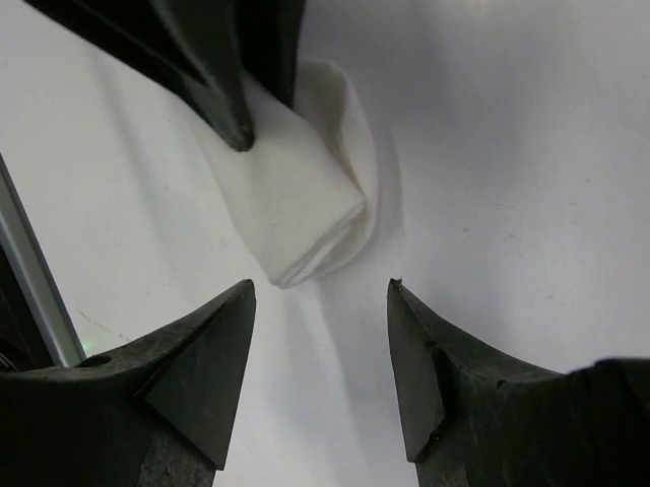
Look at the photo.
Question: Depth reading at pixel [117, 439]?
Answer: 6.0 cm

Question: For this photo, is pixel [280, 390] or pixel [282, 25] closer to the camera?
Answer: pixel [282, 25]

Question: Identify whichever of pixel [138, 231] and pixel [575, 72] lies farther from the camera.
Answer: pixel [138, 231]

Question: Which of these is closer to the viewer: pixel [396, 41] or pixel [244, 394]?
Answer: pixel [396, 41]

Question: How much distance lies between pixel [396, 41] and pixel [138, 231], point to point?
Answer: 15.6 cm

